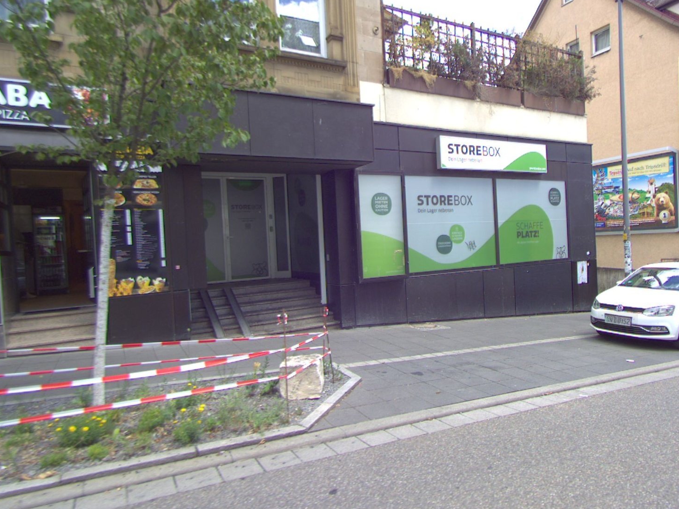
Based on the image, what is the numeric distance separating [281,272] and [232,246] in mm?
1339

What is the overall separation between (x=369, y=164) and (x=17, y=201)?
829 cm

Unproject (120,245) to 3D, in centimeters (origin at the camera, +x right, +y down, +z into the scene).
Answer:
(-339, -14, 745)

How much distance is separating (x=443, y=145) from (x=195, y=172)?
531 centimetres

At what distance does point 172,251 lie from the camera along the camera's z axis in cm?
782

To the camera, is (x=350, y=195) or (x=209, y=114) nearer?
(x=209, y=114)

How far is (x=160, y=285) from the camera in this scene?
25.4 feet

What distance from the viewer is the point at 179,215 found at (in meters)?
7.89

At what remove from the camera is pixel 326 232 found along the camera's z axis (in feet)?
31.4

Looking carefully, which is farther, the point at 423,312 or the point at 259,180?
the point at 259,180

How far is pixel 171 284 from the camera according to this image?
25.6ft

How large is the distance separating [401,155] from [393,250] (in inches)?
78.3

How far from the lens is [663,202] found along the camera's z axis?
1633 centimetres

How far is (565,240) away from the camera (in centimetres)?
1212

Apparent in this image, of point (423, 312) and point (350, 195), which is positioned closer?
point (350, 195)

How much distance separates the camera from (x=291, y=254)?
38.6 ft

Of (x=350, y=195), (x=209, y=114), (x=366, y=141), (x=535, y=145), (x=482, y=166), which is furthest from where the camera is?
(x=535, y=145)

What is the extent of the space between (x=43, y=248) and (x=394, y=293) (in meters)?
8.14

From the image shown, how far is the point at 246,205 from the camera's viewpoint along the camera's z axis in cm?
1153

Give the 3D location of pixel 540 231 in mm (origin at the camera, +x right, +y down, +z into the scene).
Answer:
(5365, -592, 11856)

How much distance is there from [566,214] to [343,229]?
6.91 metres

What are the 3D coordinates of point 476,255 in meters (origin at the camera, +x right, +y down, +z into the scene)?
(3.29, 0.03, 10.77)

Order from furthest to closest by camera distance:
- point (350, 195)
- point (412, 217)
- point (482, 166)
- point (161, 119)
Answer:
point (482, 166)
point (412, 217)
point (350, 195)
point (161, 119)
